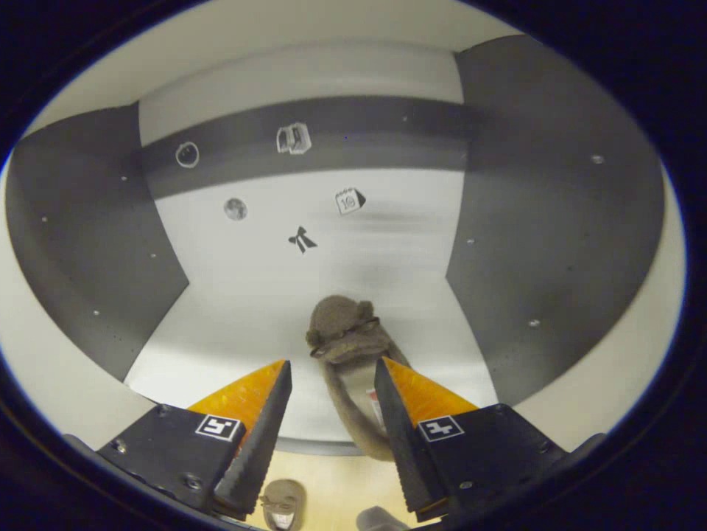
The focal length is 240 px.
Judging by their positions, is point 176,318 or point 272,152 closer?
point 272,152

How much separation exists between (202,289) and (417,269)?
39.9 cm

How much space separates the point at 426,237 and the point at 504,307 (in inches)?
7.09

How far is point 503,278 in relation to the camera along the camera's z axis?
0.691 feet

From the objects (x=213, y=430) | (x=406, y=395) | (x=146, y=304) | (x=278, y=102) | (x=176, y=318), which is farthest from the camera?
(x=176, y=318)

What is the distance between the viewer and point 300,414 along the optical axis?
197 mm

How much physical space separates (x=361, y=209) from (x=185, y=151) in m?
0.29

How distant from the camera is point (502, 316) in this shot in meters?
0.21

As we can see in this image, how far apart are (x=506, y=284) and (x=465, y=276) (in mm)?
101

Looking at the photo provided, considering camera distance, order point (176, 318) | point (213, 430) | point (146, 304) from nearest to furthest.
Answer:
1. point (213, 430)
2. point (146, 304)
3. point (176, 318)

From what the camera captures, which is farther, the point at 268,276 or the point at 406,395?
the point at 268,276

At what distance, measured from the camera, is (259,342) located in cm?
28.5

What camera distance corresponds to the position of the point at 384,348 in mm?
193

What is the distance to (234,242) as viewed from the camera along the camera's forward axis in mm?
343

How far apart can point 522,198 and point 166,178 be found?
0.47 meters

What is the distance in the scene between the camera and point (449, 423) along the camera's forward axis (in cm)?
6.8

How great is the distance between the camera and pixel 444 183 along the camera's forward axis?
29.7cm

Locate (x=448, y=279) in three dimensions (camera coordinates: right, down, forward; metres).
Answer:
(0.160, 0.025, 0.374)

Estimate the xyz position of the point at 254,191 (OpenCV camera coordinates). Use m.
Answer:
(-0.137, -0.120, 0.296)

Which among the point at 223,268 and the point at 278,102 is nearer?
the point at 278,102

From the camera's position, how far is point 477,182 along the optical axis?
25.2cm

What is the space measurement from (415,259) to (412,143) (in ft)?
0.66

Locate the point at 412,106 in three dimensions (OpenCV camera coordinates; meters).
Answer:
(0.082, -0.233, 0.232)
